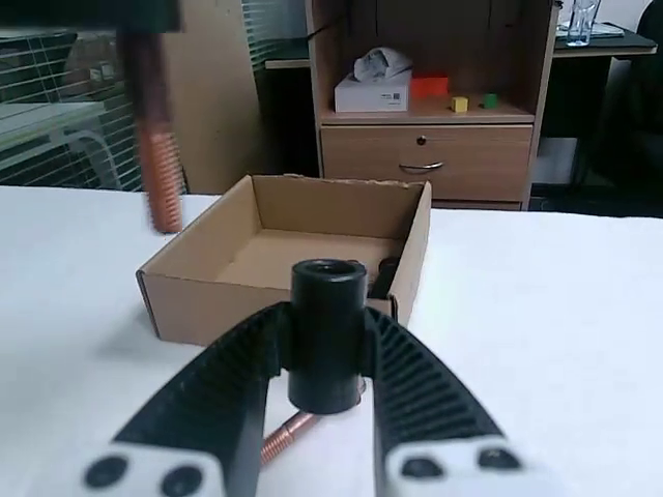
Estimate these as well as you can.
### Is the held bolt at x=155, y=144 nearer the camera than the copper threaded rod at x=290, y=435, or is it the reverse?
The held bolt, it seems.

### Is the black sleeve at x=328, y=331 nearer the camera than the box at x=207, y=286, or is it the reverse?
The black sleeve, it seems.

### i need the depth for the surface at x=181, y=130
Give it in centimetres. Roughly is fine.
It's about 122 cm away.

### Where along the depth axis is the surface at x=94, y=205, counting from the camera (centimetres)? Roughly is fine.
Close to 50 cm.

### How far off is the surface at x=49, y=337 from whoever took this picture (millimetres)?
Around 307 mm.

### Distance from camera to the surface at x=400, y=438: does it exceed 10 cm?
nope

